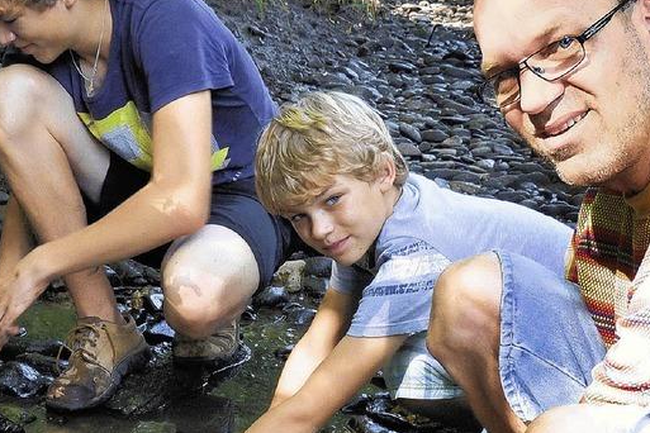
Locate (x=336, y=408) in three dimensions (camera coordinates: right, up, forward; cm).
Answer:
(2, -41, 255)

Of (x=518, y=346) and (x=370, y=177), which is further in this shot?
(x=370, y=177)

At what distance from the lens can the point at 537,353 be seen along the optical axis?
221 centimetres

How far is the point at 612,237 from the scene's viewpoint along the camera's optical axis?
7.39 feet

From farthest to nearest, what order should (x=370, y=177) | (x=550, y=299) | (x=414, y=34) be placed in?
(x=414, y=34) → (x=370, y=177) → (x=550, y=299)

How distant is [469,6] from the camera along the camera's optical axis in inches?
446

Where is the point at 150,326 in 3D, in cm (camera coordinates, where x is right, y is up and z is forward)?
(-55, -34, 377)

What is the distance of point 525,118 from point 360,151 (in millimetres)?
739

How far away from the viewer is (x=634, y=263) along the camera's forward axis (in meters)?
2.18

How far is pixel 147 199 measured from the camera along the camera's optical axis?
2.96 m

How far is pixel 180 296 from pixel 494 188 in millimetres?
2519

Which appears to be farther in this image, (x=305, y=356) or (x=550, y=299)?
(x=305, y=356)

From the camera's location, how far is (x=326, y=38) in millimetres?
8180

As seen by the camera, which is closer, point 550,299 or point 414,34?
point 550,299

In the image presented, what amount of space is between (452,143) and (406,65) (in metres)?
2.14

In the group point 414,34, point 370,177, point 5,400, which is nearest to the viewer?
point 370,177

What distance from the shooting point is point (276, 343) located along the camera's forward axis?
372 cm

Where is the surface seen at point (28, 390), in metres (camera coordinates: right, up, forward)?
(-0.81, -0.48, 3.29)

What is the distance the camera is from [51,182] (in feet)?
10.8

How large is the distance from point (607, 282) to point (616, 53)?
54 centimetres

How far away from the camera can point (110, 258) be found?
301cm

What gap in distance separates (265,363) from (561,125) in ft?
5.94

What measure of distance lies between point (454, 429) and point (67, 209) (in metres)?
1.21
